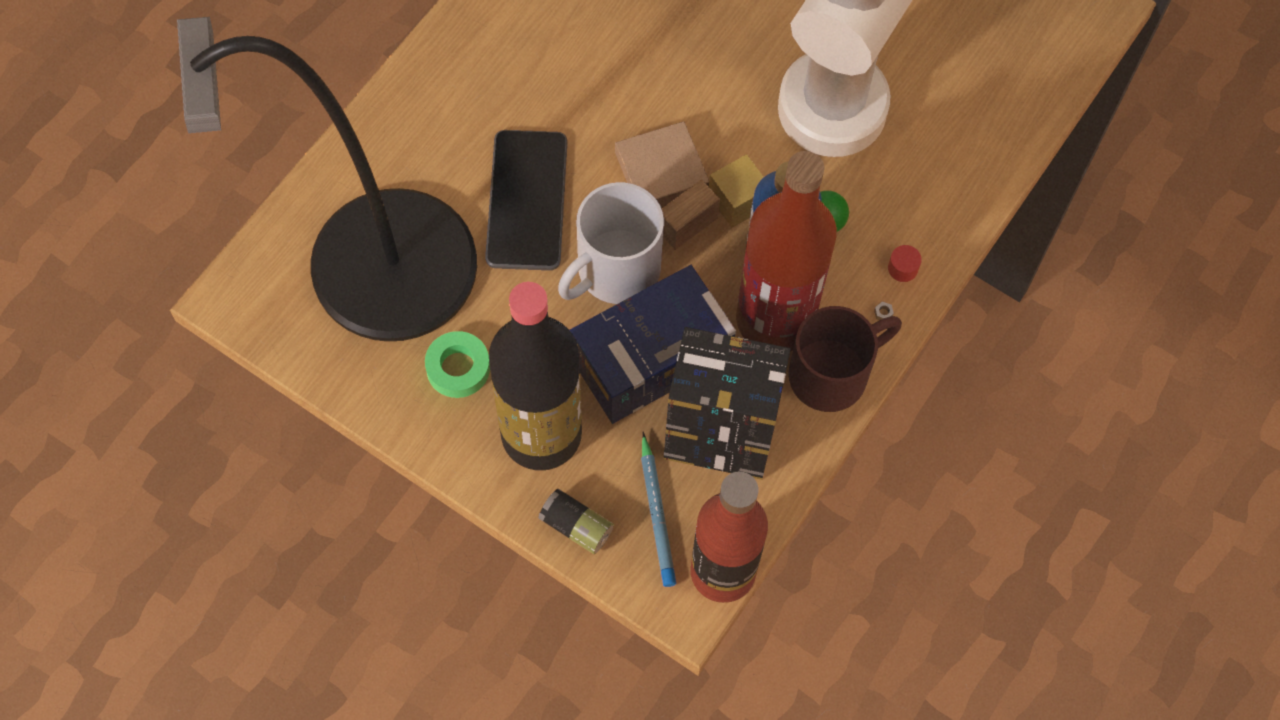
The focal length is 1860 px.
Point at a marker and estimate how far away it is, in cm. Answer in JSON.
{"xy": [657, 515], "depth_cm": 169.4}
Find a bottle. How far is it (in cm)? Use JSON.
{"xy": [729, 540], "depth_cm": 153.0}
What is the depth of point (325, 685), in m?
2.390
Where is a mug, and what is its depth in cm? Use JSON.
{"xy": [836, 356], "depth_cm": 176.6}
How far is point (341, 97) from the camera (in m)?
2.723
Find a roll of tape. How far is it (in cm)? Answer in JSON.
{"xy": [459, 382], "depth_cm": 173.4}
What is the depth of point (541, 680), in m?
2.397
